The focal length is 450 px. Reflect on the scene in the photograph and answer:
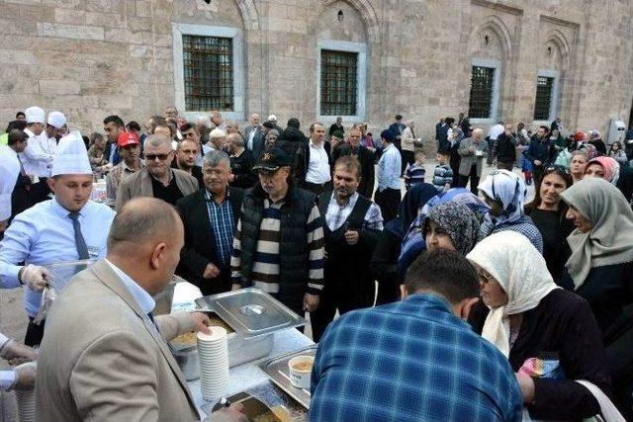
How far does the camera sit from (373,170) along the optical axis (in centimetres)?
792

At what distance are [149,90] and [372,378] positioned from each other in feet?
36.8

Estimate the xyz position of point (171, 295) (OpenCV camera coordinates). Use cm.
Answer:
(-76, 45, 237)

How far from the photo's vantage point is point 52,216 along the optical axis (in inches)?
105

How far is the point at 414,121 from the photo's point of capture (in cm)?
1567

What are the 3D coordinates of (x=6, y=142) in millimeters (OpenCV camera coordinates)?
(-4121, -907, 6000)

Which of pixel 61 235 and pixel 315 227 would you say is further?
pixel 315 227

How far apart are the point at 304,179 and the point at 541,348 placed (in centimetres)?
574

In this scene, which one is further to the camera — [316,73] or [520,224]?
[316,73]

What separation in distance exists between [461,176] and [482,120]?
30.8 feet

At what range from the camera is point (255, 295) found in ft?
8.38

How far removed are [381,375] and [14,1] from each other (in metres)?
11.2

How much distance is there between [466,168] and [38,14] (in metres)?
9.93

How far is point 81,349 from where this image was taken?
1.18 metres

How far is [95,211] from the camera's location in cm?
282

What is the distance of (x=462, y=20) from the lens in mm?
16516

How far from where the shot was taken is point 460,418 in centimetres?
122

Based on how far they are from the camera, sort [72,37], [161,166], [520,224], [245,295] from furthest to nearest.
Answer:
[72,37] > [161,166] > [520,224] > [245,295]

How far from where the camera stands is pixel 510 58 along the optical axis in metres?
19.1

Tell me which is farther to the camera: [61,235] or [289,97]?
[289,97]

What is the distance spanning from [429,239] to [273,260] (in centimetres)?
116

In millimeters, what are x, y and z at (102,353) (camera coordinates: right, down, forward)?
(-560, 372, 1180)

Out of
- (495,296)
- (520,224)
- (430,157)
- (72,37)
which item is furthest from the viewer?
(430,157)
